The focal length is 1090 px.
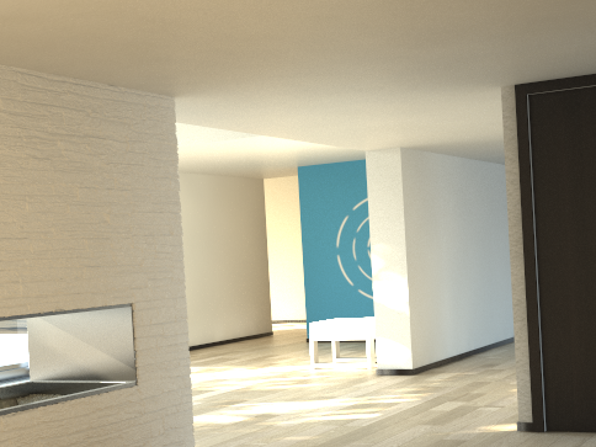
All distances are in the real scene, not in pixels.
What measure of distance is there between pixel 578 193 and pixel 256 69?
2.09 metres

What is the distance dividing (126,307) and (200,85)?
1.18m

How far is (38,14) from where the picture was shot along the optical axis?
12.3ft

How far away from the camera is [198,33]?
4295mm

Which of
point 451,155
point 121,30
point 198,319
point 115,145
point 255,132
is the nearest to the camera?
point 121,30

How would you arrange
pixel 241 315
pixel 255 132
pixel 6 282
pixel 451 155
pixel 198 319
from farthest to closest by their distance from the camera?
pixel 241 315 → pixel 198 319 → pixel 451 155 → pixel 255 132 → pixel 6 282

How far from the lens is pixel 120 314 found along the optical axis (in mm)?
5378

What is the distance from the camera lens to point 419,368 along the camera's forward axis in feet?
31.4

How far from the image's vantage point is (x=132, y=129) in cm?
545

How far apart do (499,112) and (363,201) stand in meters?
5.82

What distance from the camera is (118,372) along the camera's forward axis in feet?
17.7

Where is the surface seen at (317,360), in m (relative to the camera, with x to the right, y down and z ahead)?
(0.18, 1.31, 10.48)

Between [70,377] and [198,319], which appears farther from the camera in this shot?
[198,319]

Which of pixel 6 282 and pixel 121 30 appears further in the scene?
pixel 6 282

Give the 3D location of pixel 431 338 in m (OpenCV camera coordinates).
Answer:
(1.19, 1.03, 9.95)

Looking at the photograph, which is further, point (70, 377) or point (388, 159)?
point (388, 159)

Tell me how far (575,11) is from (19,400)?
123 inches

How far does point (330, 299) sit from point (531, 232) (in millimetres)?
7365

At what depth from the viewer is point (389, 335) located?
9552mm

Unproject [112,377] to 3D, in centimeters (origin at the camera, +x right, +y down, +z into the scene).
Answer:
(-93, 77, 539)

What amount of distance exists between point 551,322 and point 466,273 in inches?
184

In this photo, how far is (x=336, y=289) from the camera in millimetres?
13514

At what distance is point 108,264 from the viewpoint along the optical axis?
518 centimetres
